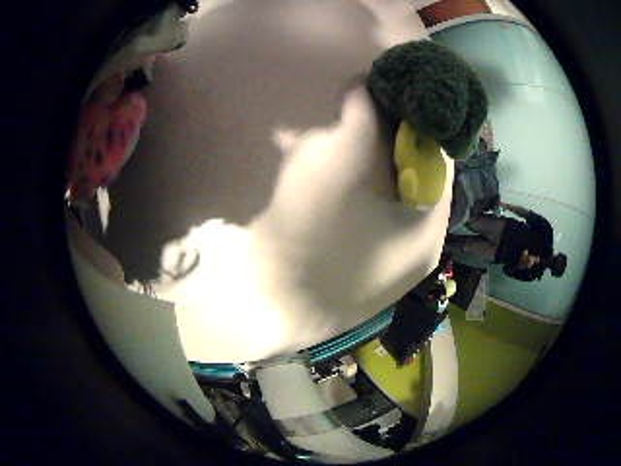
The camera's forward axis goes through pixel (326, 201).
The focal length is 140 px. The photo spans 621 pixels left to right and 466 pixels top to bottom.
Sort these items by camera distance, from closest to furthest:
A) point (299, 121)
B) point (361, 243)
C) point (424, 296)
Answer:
1. point (299, 121)
2. point (361, 243)
3. point (424, 296)

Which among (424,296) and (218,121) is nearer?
(218,121)

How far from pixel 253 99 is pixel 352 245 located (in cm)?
13.7

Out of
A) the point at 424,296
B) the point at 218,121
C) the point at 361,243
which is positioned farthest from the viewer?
the point at 424,296

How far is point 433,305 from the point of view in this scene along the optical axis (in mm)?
662

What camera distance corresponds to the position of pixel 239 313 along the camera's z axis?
88 millimetres

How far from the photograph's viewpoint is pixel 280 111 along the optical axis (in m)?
0.08

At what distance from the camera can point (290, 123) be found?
0.09m

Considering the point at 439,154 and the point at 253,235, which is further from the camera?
the point at 439,154

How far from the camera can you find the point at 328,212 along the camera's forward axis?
0.363 feet

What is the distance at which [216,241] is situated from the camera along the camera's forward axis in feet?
0.25

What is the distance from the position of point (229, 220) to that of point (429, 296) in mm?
1150

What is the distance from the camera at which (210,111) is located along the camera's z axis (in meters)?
0.06

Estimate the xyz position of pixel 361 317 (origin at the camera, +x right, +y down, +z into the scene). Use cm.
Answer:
(4.8, 16.8, 16.3)

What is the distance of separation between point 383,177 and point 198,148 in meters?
0.15

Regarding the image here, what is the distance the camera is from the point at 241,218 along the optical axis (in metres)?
0.08

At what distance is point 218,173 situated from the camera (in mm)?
73

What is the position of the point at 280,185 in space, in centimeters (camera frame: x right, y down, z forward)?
(-3.1, -0.8, 9.1)

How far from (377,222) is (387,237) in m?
0.03

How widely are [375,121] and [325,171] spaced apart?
69mm

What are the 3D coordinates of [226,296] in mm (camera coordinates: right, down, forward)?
(-78, 76, 82)

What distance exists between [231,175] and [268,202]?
29 mm
